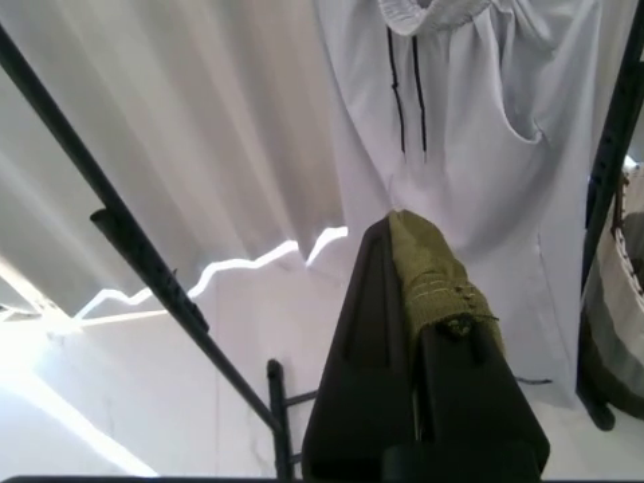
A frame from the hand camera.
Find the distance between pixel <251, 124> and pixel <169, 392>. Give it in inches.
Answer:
Around 30.1 inches.
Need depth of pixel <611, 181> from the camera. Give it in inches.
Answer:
Around 25.9 inches.
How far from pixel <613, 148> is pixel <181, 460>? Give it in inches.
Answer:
Around 44.6 inches.
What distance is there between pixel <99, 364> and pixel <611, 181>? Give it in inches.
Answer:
Around 55.1 inches.
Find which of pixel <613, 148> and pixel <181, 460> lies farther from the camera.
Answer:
Pixel <181, 460>.
